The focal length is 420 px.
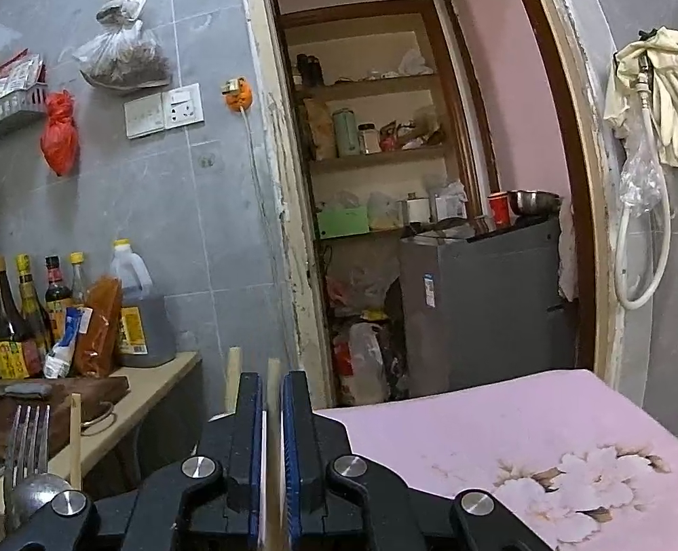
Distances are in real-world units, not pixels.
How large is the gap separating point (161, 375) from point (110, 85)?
22.96 inches

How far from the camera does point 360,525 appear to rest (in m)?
0.070

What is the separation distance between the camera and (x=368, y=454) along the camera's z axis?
0.390 meters

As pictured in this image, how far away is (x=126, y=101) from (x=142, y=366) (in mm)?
555

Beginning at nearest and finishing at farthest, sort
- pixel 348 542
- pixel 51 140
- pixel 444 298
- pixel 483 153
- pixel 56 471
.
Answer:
pixel 348 542, pixel 56 471, pixel 51 140, pixel 444 298, pixel 483 153

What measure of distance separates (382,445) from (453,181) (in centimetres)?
188.9

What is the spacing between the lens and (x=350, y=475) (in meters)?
0.079

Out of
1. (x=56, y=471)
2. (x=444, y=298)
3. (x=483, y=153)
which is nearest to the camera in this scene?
(x=56, y=471)

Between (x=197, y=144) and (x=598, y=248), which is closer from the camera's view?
(x=197, y=144)

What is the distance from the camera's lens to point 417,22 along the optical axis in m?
1.967

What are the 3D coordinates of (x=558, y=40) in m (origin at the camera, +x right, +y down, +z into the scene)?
(0.556, -0.549, 0.785)

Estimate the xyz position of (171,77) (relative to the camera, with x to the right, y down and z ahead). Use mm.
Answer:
(-333, -417, 748)

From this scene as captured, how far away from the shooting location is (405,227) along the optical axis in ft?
6.600

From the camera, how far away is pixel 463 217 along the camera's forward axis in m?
1.965

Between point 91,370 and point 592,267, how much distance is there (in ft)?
3.655

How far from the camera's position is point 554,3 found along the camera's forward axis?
74.9 centimetres

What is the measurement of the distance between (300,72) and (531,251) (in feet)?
4.794

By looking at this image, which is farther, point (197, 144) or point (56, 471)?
point (197, 144)

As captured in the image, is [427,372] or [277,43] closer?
[277,43]

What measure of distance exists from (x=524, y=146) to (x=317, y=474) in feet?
5.530

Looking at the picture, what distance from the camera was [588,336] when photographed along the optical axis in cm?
92.5

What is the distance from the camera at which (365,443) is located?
1.337 ft

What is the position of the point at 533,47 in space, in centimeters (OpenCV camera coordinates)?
(70.9, -76.7, 117.6)
